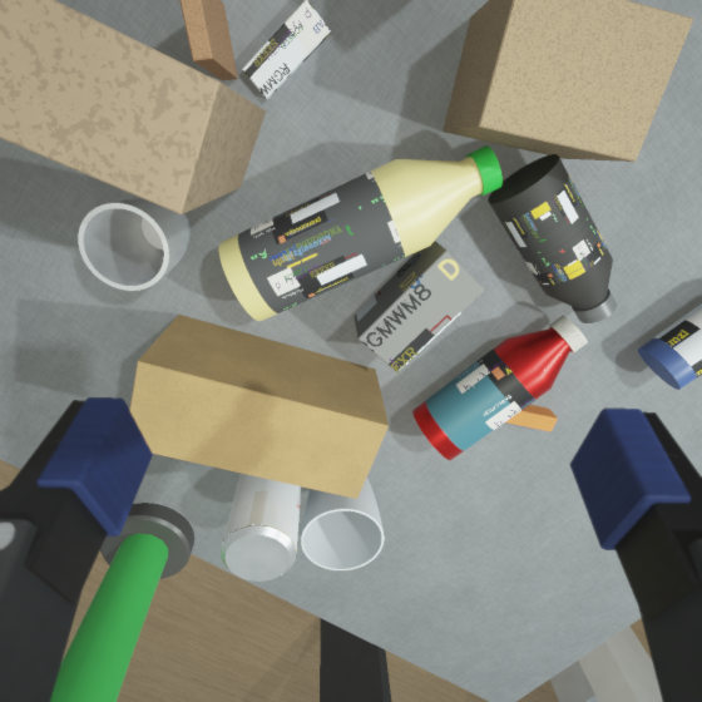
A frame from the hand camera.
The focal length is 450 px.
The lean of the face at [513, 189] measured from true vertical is 1 degree.
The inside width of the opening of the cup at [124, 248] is 4.7 cm.
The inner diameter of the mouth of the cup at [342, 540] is 6.4 cm.
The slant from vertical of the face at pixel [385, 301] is 1 degree.
